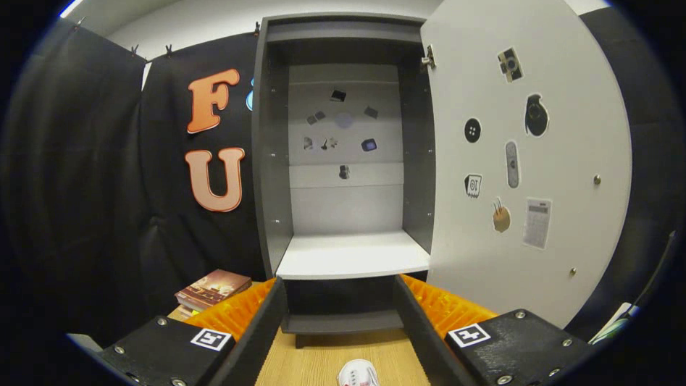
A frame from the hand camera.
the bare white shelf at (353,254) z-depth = 55.1 cm
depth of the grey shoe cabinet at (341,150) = 70.2 cm
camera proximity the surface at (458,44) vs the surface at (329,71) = the surface at (458,44)
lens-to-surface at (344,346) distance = 53.3 cm
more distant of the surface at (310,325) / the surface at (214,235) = the surface at (214,235)
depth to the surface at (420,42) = 40.2 cm
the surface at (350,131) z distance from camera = 69.7 cm
